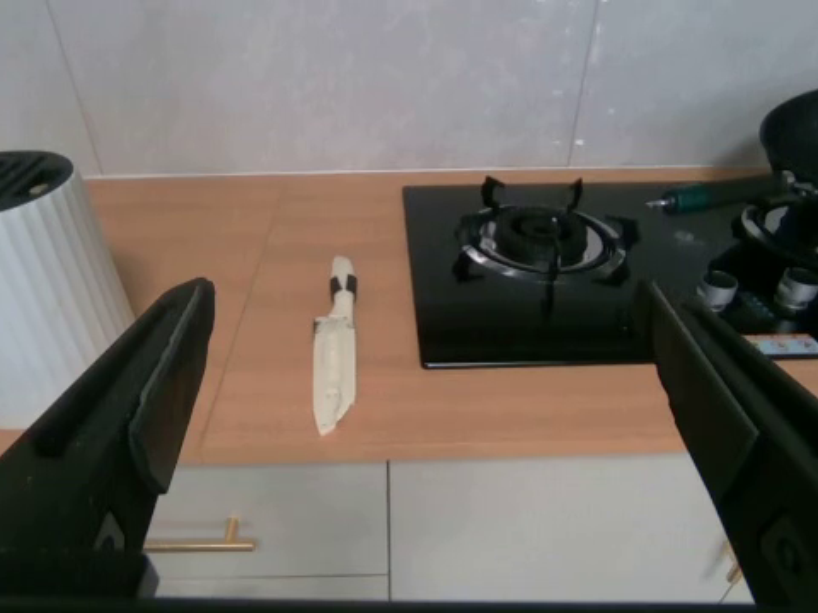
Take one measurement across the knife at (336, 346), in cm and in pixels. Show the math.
Actual size ≈ 3.9 cm
Opposite edges: (314, 346), (354, 346)
Size in the image = 354 − 314 = 40 px
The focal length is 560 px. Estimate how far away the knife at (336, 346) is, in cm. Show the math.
Depth = focal length × actual size / size in the image = 560 × 3.9 / 40 = 54.6 cm
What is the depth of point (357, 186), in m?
0.846
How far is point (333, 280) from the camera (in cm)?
61.2
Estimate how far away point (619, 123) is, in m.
0.851
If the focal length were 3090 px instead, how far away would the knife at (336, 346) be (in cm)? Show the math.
Depth = focal length × actual size / size in the image = 3090 × 3.9 / 40 = 301.3 cm
